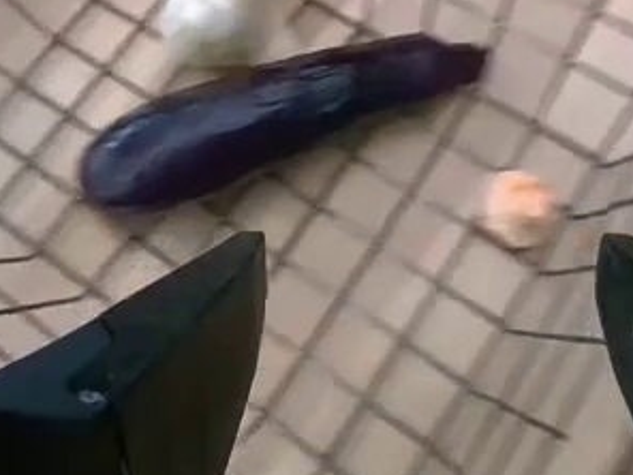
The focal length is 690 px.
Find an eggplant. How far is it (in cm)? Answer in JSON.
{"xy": [219, 129], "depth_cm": 25.0}
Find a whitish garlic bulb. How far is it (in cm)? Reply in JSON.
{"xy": [219, 11], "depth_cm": 26.5}
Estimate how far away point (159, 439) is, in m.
0.065
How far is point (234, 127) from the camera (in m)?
0.250
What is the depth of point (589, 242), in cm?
27.0
